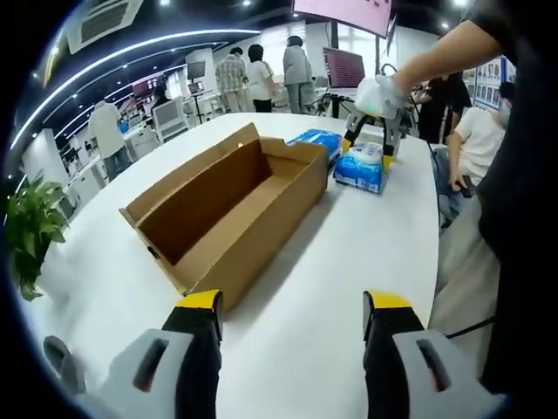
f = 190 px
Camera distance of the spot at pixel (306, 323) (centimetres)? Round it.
18 centimetres
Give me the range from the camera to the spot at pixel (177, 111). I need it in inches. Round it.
77 inches
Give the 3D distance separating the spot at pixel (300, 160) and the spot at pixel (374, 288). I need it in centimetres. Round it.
25 centimetres
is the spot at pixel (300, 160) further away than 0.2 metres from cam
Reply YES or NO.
YES
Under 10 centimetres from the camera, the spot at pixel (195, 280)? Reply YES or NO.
NO
